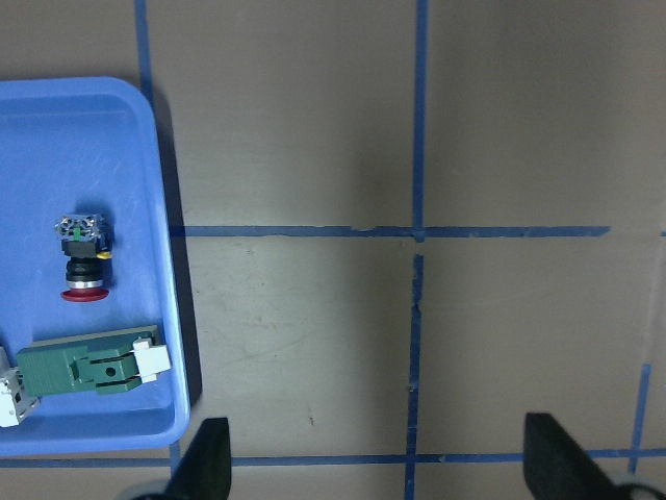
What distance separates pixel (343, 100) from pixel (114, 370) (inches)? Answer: 12.2 inches
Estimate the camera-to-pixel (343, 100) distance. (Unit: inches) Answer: 16.8 inches
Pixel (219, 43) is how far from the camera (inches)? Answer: 16.3 inches
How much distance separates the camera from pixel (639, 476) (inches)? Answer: 20.5 inches
